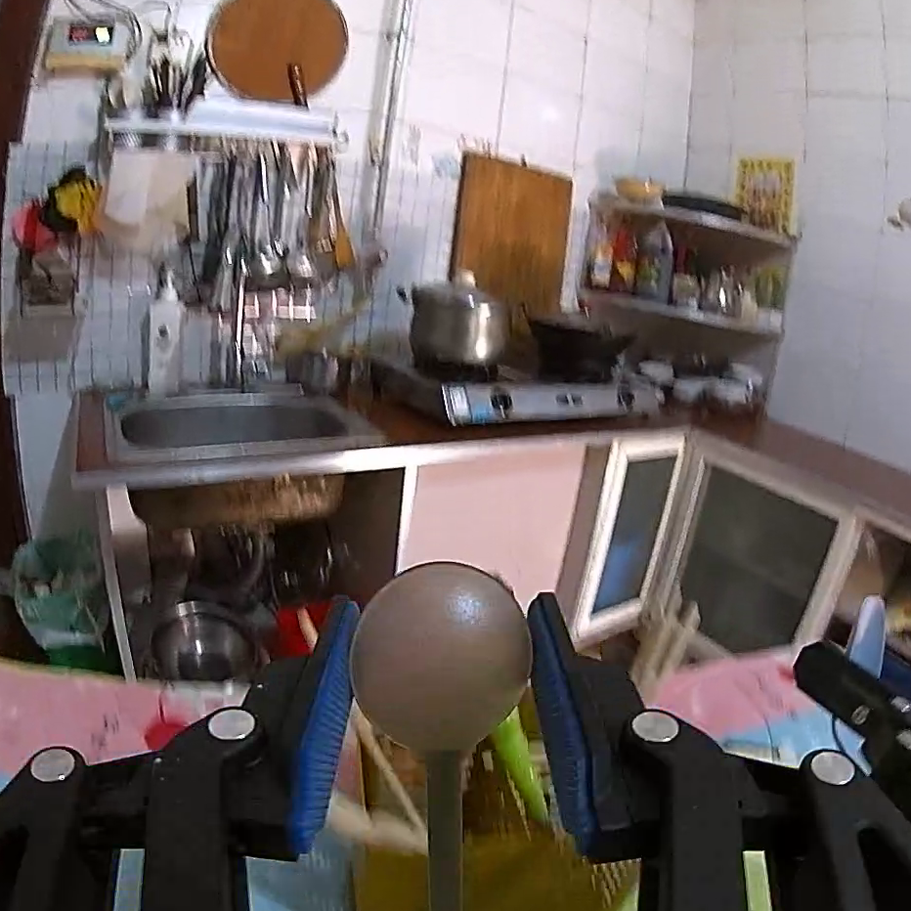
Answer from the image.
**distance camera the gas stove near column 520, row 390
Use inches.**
The camera is 52.8 in from the gas stove near column 520, row 390.

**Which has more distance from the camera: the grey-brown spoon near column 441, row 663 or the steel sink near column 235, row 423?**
The steel sink is further.

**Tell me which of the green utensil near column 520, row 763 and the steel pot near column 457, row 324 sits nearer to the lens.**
Pretty sure it's the green utensil.

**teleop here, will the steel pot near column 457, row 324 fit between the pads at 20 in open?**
yes

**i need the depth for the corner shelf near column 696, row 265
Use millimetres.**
Approximately 1920 mm.

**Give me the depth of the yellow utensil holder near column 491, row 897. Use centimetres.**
The depth is 23.7 cm.

